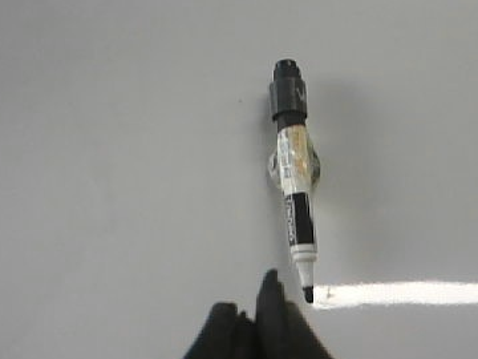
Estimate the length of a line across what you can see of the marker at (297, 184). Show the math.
True size: about 11.9 cm
Opposite edges: (276, 63), (313, 272)
Apparent size = sqrt((313 - 276)^2 + (272 - 63)^2) = 212 px
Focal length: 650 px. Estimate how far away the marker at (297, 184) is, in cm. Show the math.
Depth = focal length * true size / apparent size = 650 * 11.9 / 212 = 36.5 cm
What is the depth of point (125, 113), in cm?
38.6
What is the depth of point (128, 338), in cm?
35.5
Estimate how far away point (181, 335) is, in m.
0.355
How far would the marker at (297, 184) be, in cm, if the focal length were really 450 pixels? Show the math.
Depth = focal length * true size / apparent size = 450 * 11.9 / 212 = 25.3 cm
